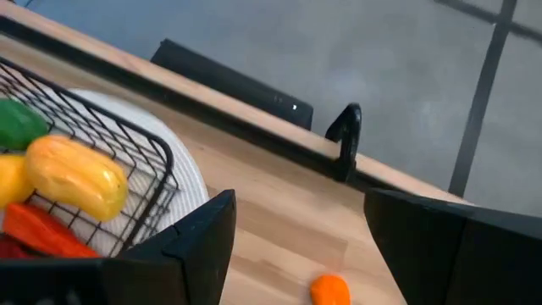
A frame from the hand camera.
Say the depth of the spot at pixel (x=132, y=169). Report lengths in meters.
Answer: The depth is 0.329 m.
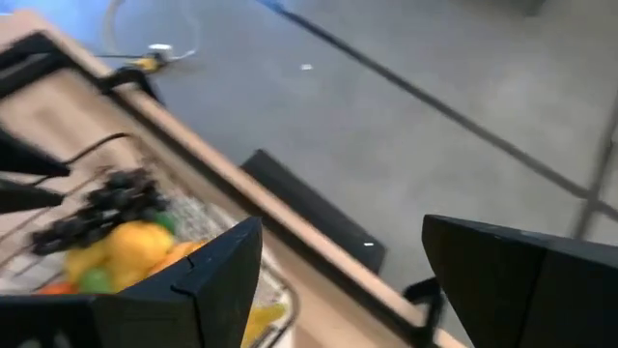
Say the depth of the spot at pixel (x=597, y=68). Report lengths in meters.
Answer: The depth is 2.147 m.
